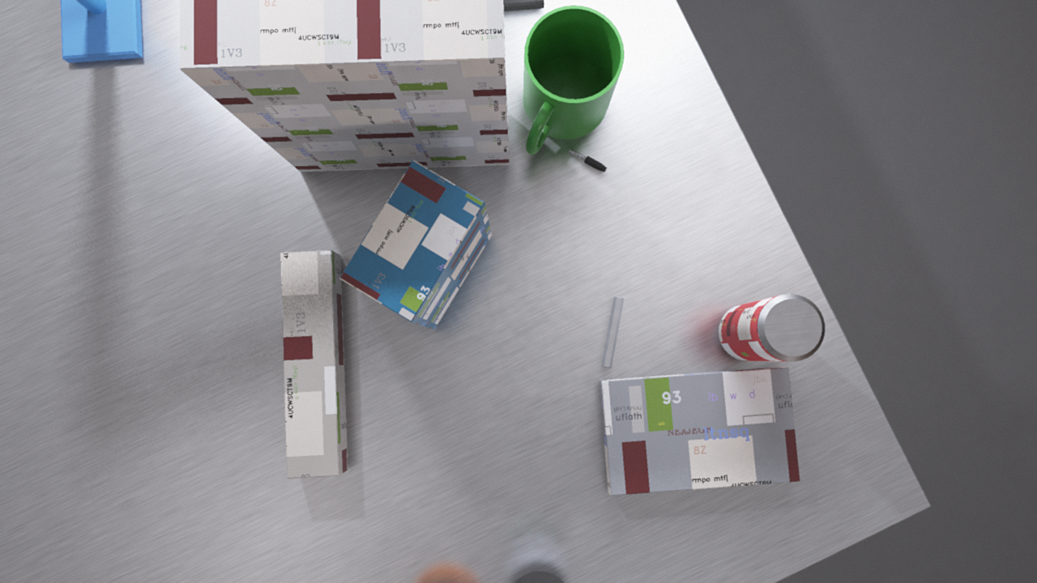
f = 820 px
How much further from the camera does point (960, 229) appear to be than the plug seen at (589, 161)? Tell me briefly.
72.2 cm, approximately.
What's the distance to the box seen at (313, 364) from the camera position? Tell me briefly.
Its depth is about 73.3 cm.
Give me the range from the camera to point (484, 171). Tell me briefly.
I'd say 78.7 cm.
quick q: point (845, 554) under 200 cm from the cam?
Yep
Using depth, how far is point (960, 229) from the box seen at (313, 364)? Tell me briefly.
That's roughly 126.5 cm.
distance from camera to point (165, 274)? Tell me briefly.
77.9 cm.
What's the front-to-back distance from point (318, 108) to point (1018, 529), relative to the camera? Tell me briefly.
86.9 cm behind.
